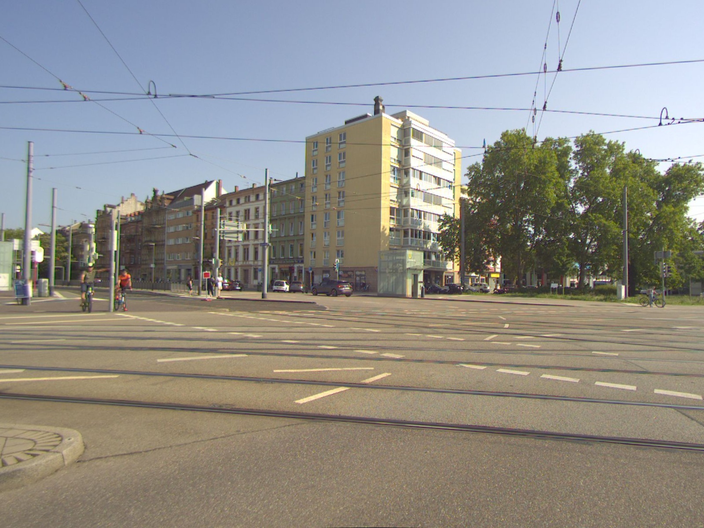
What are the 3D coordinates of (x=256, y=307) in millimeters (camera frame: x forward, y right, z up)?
(20730, -4481, -1977)

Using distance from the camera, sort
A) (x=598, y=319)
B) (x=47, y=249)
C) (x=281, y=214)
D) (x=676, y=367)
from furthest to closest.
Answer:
(x=281, y=214)
(x=47, y=249)
(x=598, y=319)
(x=676, y=367)

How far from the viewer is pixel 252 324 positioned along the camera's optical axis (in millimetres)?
13046

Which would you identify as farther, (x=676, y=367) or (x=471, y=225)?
(x=471, y=225)

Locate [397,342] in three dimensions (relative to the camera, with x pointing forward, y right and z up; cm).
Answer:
(954, 101, -168)

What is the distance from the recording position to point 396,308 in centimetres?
2131

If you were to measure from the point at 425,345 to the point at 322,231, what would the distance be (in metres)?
56.1

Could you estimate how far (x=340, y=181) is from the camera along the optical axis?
205ft

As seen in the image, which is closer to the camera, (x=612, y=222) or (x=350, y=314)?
(x=350, y=314)

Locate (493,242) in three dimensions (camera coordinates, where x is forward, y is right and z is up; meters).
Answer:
(56.37, 18.67, 2.78)

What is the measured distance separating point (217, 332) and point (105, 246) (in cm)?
1039

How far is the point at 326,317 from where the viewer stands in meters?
16.2

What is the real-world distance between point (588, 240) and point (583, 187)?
1452cm

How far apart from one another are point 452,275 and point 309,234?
2400 centimetres

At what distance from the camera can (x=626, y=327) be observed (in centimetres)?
1344

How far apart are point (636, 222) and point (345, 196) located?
119ft

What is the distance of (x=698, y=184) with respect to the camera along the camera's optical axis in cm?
5562

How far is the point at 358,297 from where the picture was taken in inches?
1224

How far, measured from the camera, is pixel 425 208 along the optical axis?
204 feet

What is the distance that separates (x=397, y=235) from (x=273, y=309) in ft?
137

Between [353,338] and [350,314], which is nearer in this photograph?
[353,338]

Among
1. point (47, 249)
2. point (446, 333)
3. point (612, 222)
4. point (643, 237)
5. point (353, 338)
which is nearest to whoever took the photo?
point (353, 338)

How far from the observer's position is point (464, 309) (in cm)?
2146
